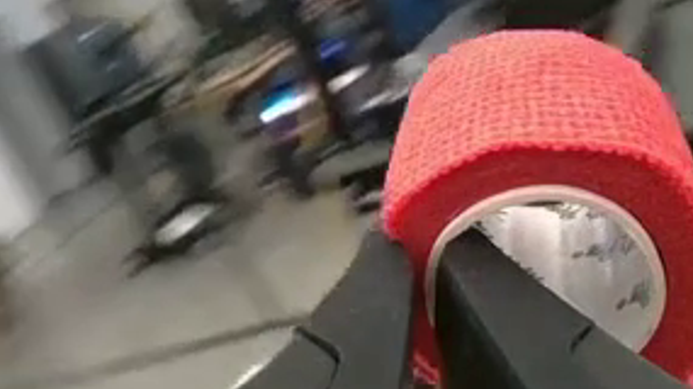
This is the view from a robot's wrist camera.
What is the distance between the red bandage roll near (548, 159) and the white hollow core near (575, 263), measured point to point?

1.6 centimetres.

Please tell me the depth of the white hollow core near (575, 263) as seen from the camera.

10.4 centimetres.

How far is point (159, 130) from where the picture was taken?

446.9 centimetres.

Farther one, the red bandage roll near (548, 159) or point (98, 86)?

Point (98, 86).

